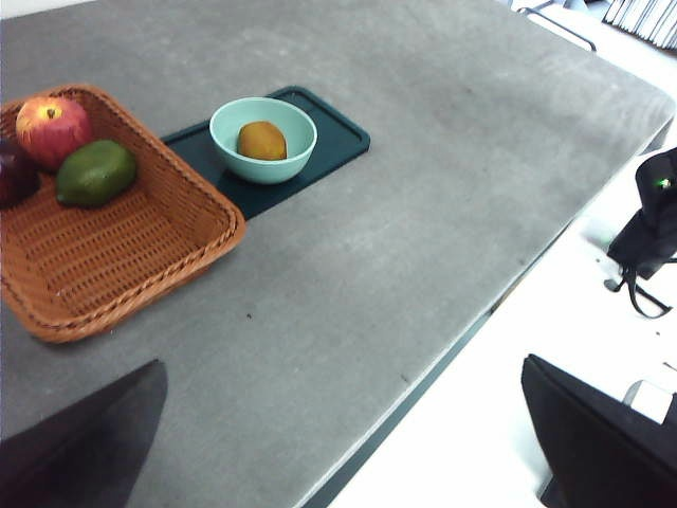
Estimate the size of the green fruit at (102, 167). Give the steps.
Real size ~ 8.1 cm
Endpoints: (58, 200), (127, 150)
Size in pixels = sqrt((127 - 58)**2 + (200 - 150)**2) = 85 px
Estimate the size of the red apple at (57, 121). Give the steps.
Real size ~ 6.8 cm
Endpoints: (25, 149), (78, 104)
Size in pixels = sqrt((78 - 25)**2 + (149 - 104)**2) = 70 px
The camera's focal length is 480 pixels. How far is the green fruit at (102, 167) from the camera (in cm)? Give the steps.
Distance from the camera = focal length * real size / size in pixels = 480 * 8.1 / 85 = 45.7 cm
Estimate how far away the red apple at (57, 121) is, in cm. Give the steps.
Distance from the camera = focal length * real size / size in pixels = 480 * 6.8 / 70 = 46.6 cm
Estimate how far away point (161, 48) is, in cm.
72.9
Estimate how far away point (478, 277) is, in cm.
53.9
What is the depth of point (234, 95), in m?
0.686
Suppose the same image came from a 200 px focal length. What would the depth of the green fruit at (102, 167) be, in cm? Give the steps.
Distance from the camera = focal length * real size / size in pixels = 200 * 8.1 / 85 = 19.1 cm
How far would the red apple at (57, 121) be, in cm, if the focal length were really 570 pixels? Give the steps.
Distance from the camera = focal length * real size / size in pixels = 570 * 6.8 / 70 = 55.4 cm
